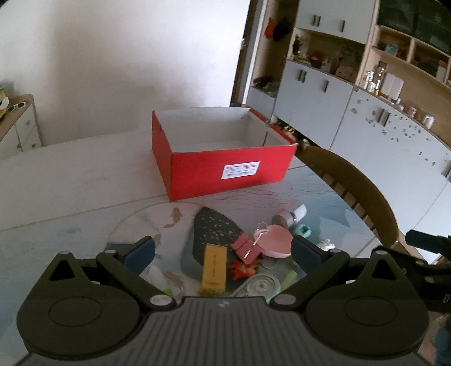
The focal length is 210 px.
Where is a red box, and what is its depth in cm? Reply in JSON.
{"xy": [196, 144], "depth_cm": 55.6}
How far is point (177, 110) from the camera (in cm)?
47.2
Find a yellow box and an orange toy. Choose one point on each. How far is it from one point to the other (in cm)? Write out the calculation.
Yellow box: pixel (215, 256), depth ≈ 27.8 cm
Orange toy: pixel (240, 270), depth ≈ 28.0 cm
Difference in the image plane ≈ 4.2 cm
Depth difference = 28.0 - 27.8 = 0.2 cm
Straight-line distance = √(difference in the image plane² + depth difference²) = √(4.2² + 0.2²) = 4.2 cm
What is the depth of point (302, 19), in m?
1.690
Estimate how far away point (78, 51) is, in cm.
70.3
